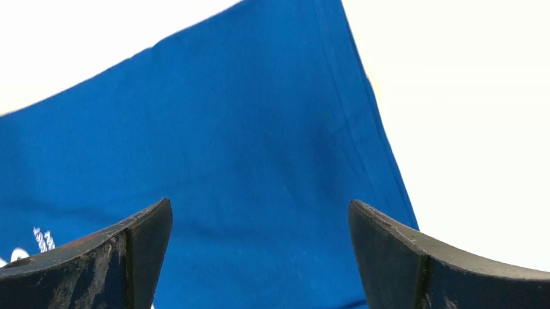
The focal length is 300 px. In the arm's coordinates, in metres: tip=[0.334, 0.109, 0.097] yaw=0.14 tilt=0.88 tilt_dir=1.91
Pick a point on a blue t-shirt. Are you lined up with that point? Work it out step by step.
Blue t-shirt: at (227, 124)
Spot straight below the gripper: (285, 191)
Offset right in the picture ≈ -0.045 m
Offset up in the picture ≈ 0.053 m
Picture right, in the arm's axes = (cos(yaw), sin(yaw)) = (cos(0.14), sin(0.14)) = (0.990, 0.140)
Picture up, in the arm's axes = (-sin(yaw), cos(yaw)) = (-0.140, 0.990)
Move = offset right · picture right + offset up · picture up = -0.045 · (0.990, 0.140) + 0.053 · (-0.140, 0.990) = (-0.052, 0.046) m
New position = tip + move = (0.334, 0.109) + (-0.052, 0.046) = (0.282, 0.155) m
Distance to move = √((-0.052)² + 0.046²) = 0.069 m
Lined up (within 0.02 m)? 0.069 ≥ 0.02, so no
